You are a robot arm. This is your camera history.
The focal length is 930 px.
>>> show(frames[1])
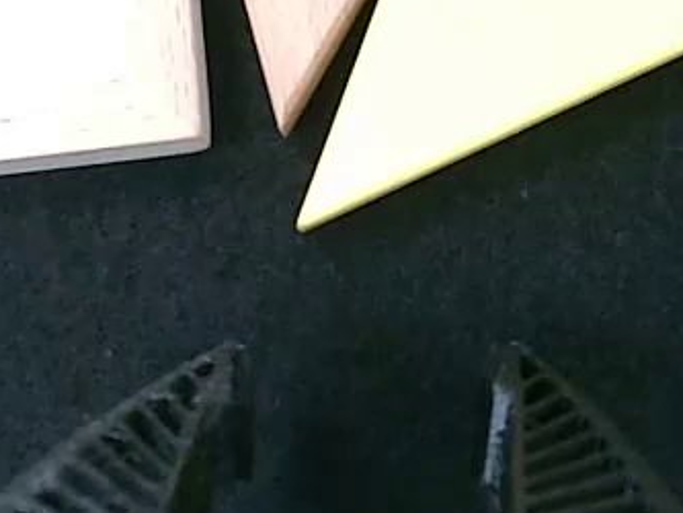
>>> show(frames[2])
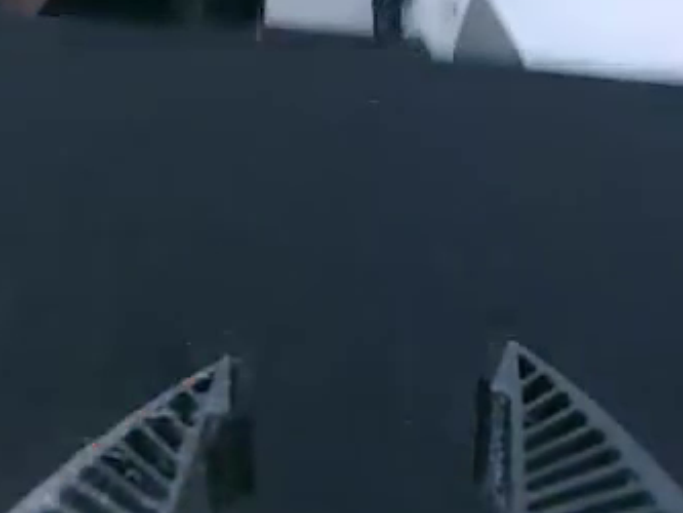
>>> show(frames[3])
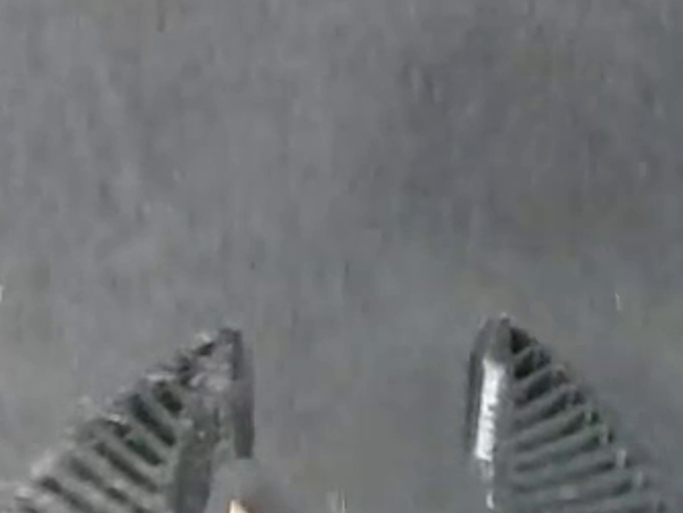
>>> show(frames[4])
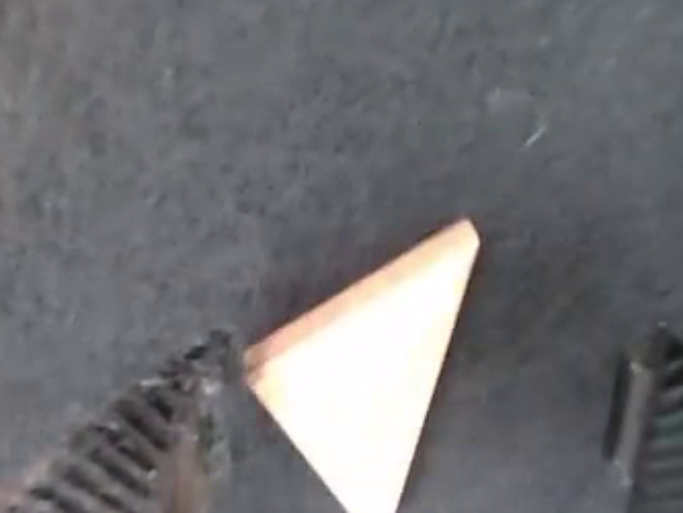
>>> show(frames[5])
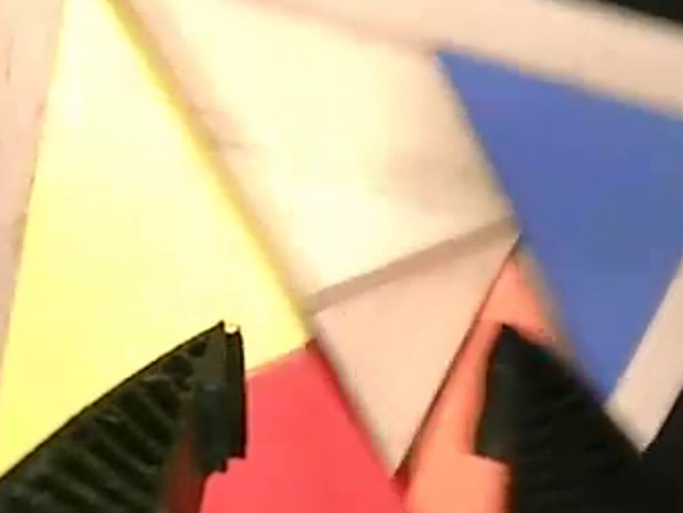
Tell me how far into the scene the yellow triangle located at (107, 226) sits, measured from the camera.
roughly 0.149 metres

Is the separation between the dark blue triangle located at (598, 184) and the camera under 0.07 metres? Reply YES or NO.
NO

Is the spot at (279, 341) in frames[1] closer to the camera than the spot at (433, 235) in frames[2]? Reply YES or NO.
YES

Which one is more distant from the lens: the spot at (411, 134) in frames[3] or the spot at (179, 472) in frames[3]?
the spot at (411, 134) in frames[3]

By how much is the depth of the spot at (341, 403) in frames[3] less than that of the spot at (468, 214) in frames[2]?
0.245 metres

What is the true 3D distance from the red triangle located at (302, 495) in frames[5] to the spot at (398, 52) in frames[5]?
roughly 0.083 metres

